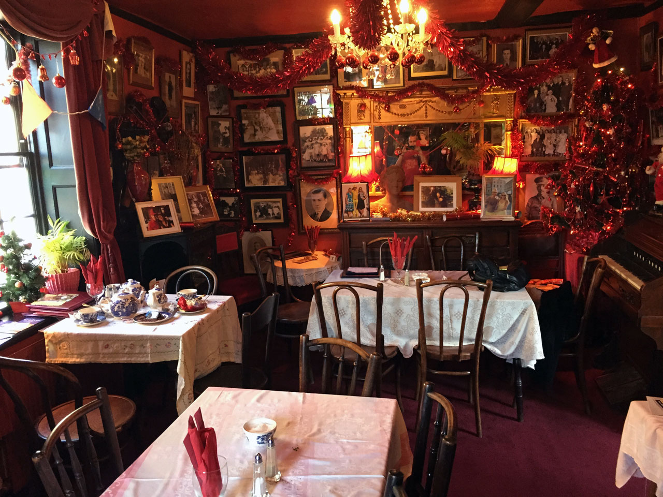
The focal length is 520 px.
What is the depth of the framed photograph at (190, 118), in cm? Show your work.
Opposite edges: (190, 100), (191, 133)
Actual size ≈ 35.1 cm
Size in the image = √((191 - 190)² + (133 - 100)²) = 33 px
Depth = focal length · actual size / size in the image = 520 · 35.1 / 33 = 553.1 cm
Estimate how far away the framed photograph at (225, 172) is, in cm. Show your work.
Opposite edges: (223, 159), (223, 188)
Actual size ≈ 34.1 cm
Size in the image = 188 - 159 = 29 px
Depth = focal length · actual size / size in the image = 520 · 34.1 / 29 = 611.4 cm
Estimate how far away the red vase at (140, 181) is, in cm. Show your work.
Opposite edges: (137, 161), (140, 201)
Actual size ≈ 32.2 cm
Size in the image = √((140 - 137)² + (201 - 161)²) = 40 px
Depth = focal length · actual size / size in the image = 520 · 32.2 / 40 = 418.6 cm
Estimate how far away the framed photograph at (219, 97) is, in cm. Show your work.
Opposite edges: (218, 83), (218, 115)
Actual size ≈ 35.7 cm
Size in the image = 115 - 83 = 32 px
Depth = focal length · actual size / size in the image = 520 · 35.7 / 32 = 580.1 cm
